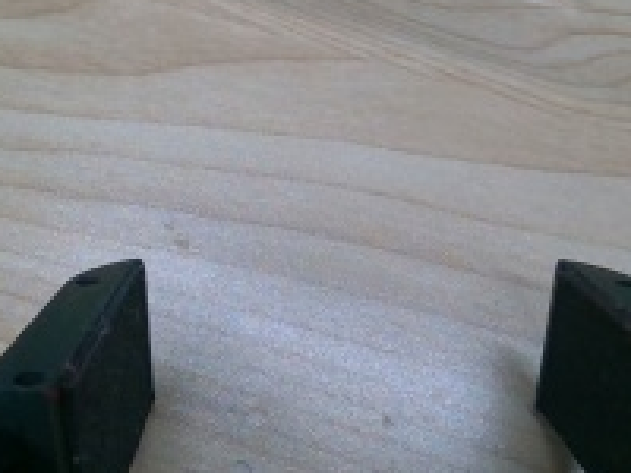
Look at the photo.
Could you estimate how far pixel (77, 197) is from the camera? Answer in cm. Round it. -> That's 12 cm.
What's the extra depth of pixel (452, 48) beyond pixel (399, 332)? Answer in cm. Round it. -> Approximately 4 cm.
depth of pixel (427, 111)
Answer in cm. Round it. -> Around 14 cm.
distance from camera to pixel (594, 408)? Answer in cm. Round it. -> 8 cm.
Quick one: depth of pixel (623, 304)? Answer in cm. Round it. -> The depth is 8 cm.
Is pixel (36, 206) more than 20 cm from where the picture was taken? Reply YES or NO. -> NO
Straight-line distance, pixel (77, 197) to pixel (427, 111)? Answer in cm. Round it. -> Roughly 7 cm in a straight line.
Say how far pixel (452, 48) is from pixel (36, 206). Answer in cm. Round it. -> Straight line: 9 cm.
